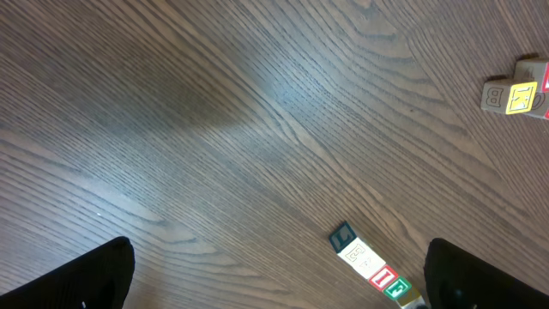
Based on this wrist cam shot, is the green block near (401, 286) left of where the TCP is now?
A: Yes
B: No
B
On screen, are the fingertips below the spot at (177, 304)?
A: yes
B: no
B
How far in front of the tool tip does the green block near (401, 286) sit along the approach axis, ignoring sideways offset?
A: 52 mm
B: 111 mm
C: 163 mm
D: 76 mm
C
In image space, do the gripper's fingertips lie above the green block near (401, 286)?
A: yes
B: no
A
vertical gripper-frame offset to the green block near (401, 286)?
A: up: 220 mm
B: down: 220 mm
B
